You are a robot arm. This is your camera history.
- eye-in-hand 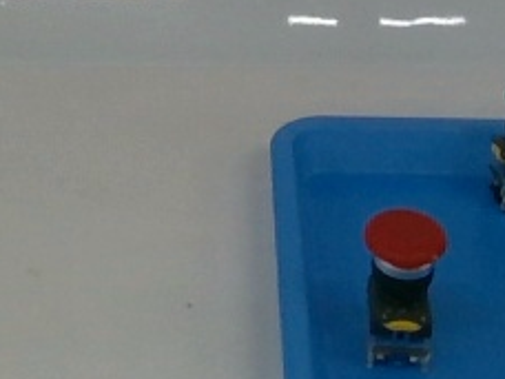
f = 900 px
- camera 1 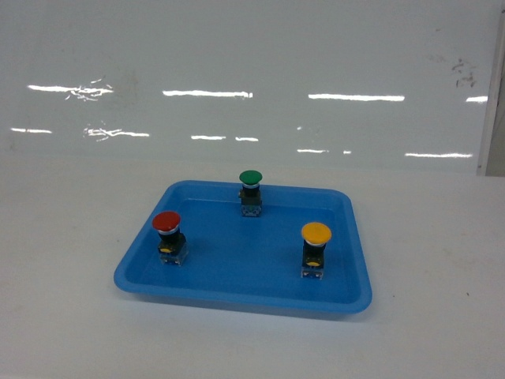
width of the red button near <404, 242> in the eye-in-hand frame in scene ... 36 millimeters.
